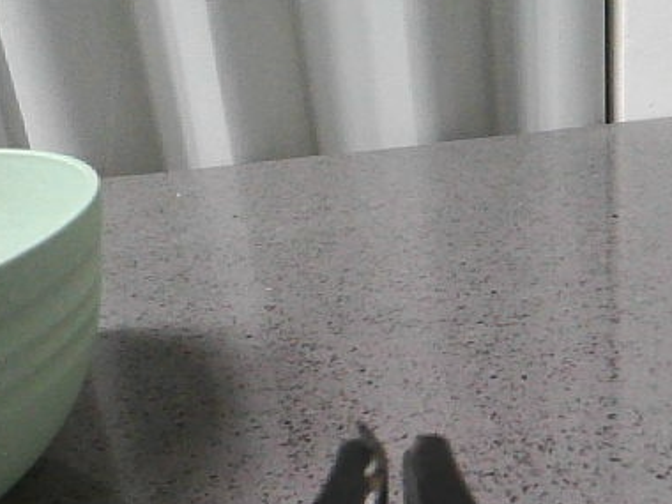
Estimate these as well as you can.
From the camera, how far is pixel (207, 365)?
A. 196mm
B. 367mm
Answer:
B
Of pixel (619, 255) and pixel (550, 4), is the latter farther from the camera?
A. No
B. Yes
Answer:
B
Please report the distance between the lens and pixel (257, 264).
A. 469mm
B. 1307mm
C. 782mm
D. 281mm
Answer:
A
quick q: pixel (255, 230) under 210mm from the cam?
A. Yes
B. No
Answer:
B
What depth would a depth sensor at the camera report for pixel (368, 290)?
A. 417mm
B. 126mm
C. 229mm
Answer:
A
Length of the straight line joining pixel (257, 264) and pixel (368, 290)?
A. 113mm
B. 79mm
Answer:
B
